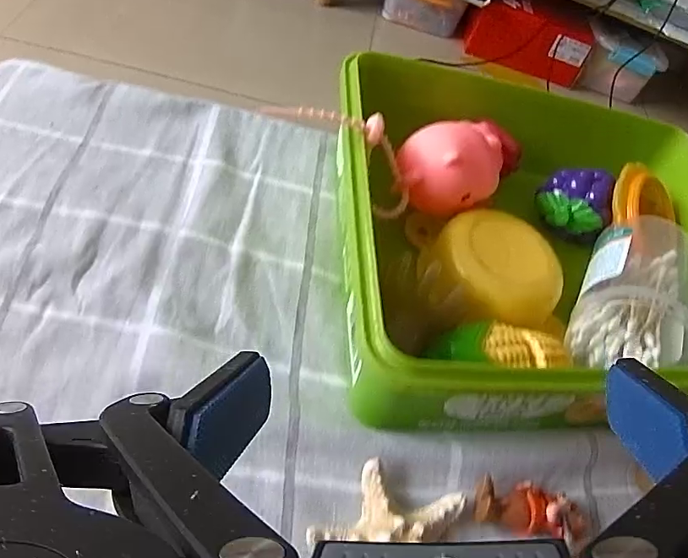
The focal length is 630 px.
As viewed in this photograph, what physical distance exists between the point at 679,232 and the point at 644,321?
0.08 metres

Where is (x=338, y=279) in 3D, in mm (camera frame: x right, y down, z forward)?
(-3, 0, 316)

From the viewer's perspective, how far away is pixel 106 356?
261 millimetres

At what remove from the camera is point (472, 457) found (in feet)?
0.88

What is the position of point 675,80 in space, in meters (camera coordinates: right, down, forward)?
(0.759, -0.455, 1.265)

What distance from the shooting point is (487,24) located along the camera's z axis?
1028 millimetres

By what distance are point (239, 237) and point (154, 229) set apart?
4.4cm

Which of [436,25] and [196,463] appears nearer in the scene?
[196,463]

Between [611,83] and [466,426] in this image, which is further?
[611,83]

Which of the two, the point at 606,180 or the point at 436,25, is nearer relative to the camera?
the point at 606,180

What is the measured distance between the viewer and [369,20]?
107.4 cm

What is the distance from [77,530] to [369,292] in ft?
0.58

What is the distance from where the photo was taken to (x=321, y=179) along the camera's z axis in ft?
1.18

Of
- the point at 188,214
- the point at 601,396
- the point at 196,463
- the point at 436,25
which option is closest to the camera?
the point at 196,463

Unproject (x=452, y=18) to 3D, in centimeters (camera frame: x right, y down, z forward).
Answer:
(18.7, -47.0, 105.9)

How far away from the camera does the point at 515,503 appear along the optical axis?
24.7cm

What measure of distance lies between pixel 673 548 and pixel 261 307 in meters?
0.25

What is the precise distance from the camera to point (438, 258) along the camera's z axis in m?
0.30

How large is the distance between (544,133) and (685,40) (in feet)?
2.61

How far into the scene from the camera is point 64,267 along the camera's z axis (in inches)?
11.03

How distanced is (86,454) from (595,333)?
0.24 metres

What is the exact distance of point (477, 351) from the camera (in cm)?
25.8

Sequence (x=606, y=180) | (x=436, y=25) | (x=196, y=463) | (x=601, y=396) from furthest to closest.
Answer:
(x=436, y=25) → (x=606, y=180) → (x=601, y=396) → (x=196, y=463)
